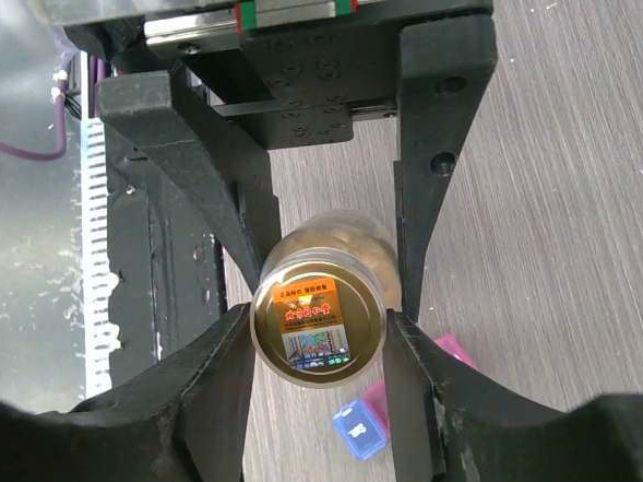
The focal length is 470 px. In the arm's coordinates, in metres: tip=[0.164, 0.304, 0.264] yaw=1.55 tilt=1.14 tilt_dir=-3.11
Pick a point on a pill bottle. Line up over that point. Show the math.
Pill bottle: pixel (329, 289)
Where the gripper would land: (317, 317)
Gap right in the picture ≈ 0.006 m
Gap up in the picture ≈ 0.006 m
Picture right, in the arm's axes = (cos(yaw), sin(yaw)) = (cos(1.55), sin(1.55)) = (0.021, 1.000)
Picture up, in the arm's axes = (-sin(yaw), cos(yaw)) = (-1.000, 0.021)
Move = gap right * picture right + gap up * picture up = 0.006 * (0.021, 1.000) + 0.006 * (-1.000, 0.021) = (-0.006, 0.006) m
New position = tip + move = (0.164, 0.304) + (-0.006, 0.006) = (0.158, 0.310) m
Length of the move = sqrt((-0.006)^2 + 0.006^2) = 0.008 m
Lined up before the move (within 0.02 m)? 0.008 < 0.02, so yes
